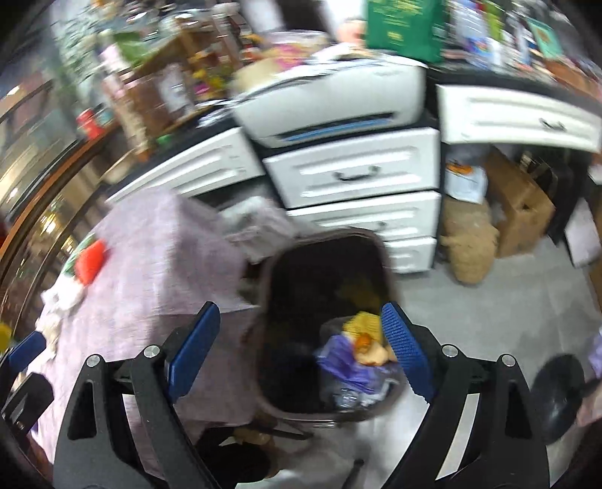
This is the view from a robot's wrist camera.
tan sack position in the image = column 471, row 243
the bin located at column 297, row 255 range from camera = 16.8 inches
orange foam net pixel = can't see any orange foam net
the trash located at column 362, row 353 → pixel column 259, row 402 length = 12.0 inches
